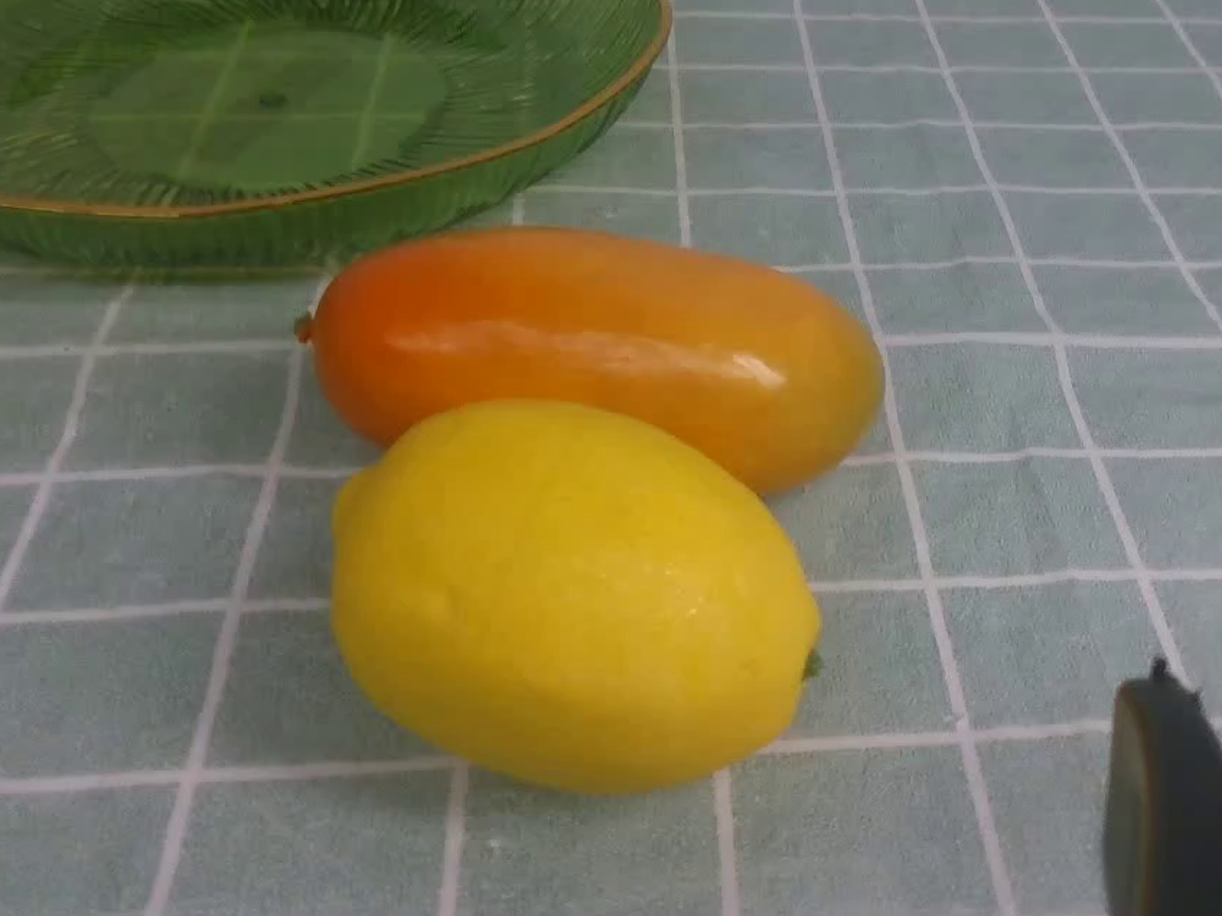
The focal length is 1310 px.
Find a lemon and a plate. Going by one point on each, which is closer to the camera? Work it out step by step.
Lemon: pixel (566, 596), depth ≈ 20.3 cm
Plate: pixel (277, 75), depth ≈ 42.1 cm
Depths: 20.3 < 42.1
Answer: lemon
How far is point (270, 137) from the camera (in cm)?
39.3
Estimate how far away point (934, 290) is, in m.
0.36
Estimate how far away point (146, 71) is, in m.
0.42
